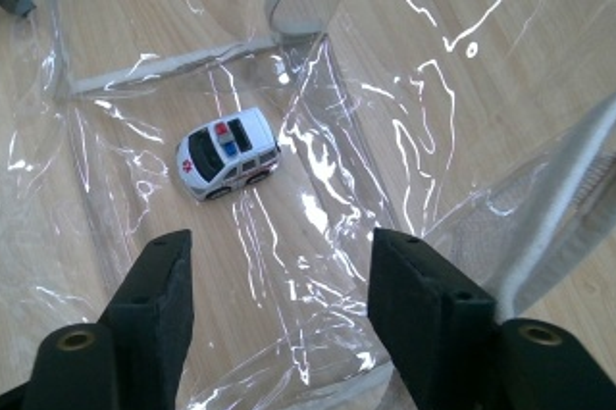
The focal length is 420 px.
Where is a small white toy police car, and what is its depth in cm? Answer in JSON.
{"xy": [230, 149], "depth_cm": 23.9}
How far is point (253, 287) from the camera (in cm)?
26.7
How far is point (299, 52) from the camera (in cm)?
30.6
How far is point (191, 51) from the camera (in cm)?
29.8
